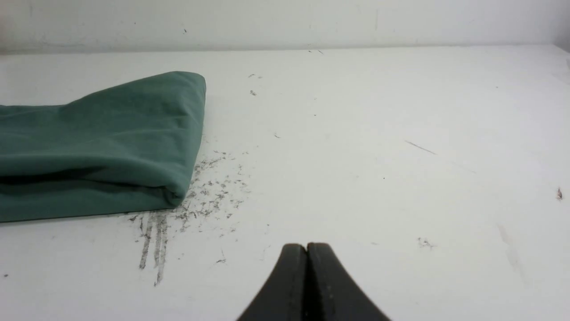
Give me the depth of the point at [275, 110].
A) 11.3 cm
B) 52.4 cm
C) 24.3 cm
B)
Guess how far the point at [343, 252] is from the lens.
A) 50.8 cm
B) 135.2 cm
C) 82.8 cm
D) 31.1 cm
D)
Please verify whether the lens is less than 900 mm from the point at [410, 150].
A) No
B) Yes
B)
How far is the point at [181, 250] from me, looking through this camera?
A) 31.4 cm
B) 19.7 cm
A)
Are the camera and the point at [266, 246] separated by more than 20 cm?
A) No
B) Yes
B)
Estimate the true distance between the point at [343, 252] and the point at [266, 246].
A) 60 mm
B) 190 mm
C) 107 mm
A)
